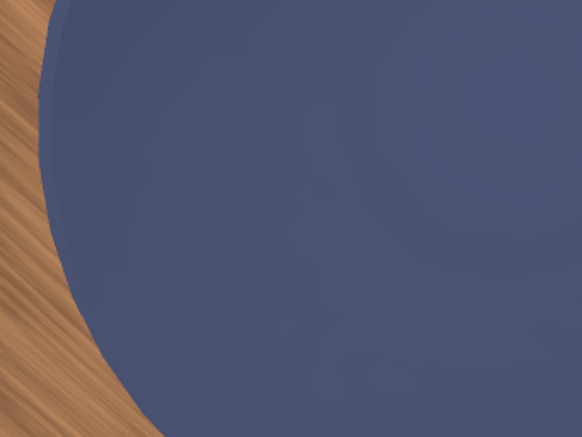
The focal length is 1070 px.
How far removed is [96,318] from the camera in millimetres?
230

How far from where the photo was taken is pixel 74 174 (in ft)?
0.741

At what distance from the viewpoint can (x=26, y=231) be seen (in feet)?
0.978

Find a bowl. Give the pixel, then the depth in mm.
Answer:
(480, 185), 250 mm

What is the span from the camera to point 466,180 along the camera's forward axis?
0.823ft

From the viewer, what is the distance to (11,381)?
0.318 m

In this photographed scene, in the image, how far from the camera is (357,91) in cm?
25.2

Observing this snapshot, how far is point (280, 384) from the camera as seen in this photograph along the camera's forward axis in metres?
0.252

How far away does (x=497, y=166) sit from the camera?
0.812 ft
